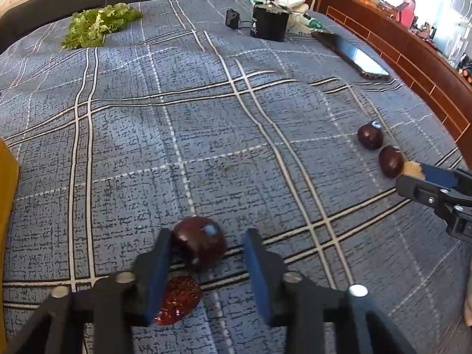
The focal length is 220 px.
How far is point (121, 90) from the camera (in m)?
0.201
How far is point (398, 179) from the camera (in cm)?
13.8
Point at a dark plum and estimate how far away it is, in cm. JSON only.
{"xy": [199, 243], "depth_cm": 10.7}
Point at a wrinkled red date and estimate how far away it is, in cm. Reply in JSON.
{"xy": [178, 299], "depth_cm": 9.5}
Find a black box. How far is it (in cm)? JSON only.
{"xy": [269, 22], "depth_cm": 26.5}
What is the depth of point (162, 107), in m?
0.186
